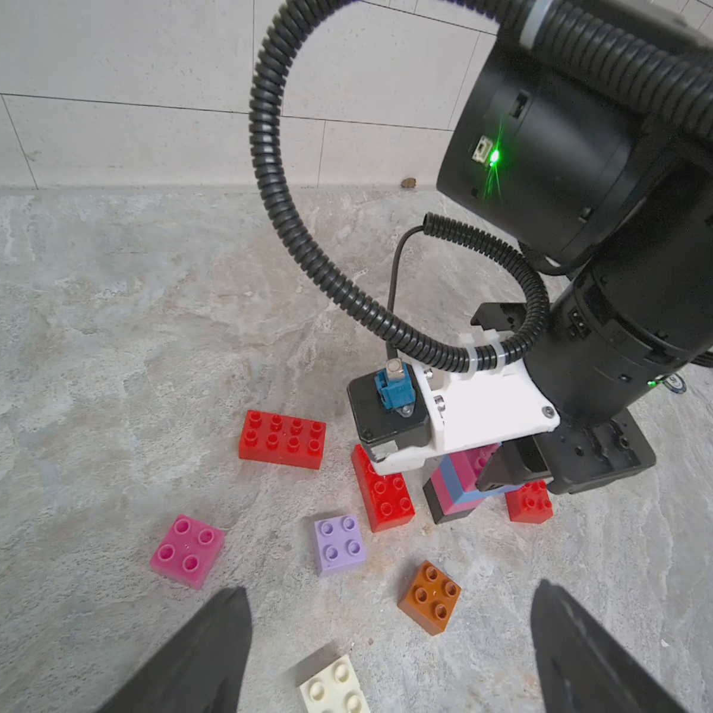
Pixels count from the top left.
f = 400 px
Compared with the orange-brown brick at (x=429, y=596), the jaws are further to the left in the image.
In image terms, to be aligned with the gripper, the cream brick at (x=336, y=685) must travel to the right.
